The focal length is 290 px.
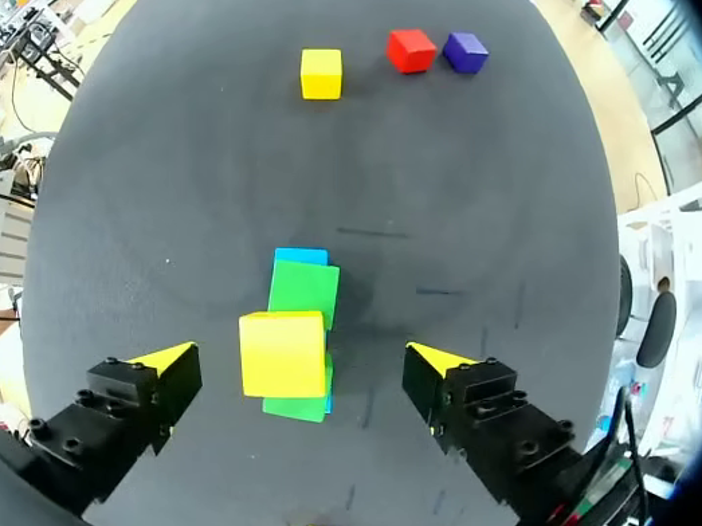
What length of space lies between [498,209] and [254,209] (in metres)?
0.188

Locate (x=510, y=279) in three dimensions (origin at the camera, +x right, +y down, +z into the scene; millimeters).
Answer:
(128, 15, 200)

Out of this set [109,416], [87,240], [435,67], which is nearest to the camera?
[109,416]

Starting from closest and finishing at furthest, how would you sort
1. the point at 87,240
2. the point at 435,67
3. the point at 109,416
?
1. the point at 109,416
2. the point at 87,240
3. the point at 435,67

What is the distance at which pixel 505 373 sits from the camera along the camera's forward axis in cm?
7.0

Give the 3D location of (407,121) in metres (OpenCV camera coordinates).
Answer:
(0.048, -0.111, 0.204)

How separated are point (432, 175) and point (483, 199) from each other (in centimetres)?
4.7

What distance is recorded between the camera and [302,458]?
0.569ft

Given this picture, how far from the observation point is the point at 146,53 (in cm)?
18.9

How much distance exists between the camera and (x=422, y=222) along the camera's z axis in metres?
0.197

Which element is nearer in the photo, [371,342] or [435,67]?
[371,342]

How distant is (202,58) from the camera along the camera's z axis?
7.62 inches

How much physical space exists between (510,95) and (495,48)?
7.7cm

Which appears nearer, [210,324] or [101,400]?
[101,400]

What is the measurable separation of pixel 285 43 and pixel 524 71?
269 mm

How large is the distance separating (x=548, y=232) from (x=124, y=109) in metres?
0.418

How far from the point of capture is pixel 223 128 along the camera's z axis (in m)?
0.189

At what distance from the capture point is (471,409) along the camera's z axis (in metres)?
0.064

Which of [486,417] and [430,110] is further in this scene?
[430,110]

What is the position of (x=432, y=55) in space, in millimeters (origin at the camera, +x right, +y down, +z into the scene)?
(79, -176, 190)

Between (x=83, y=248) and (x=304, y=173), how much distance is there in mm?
209

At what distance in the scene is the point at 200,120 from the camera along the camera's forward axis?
0.616 feet

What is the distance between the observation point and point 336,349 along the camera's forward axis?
0.602ft
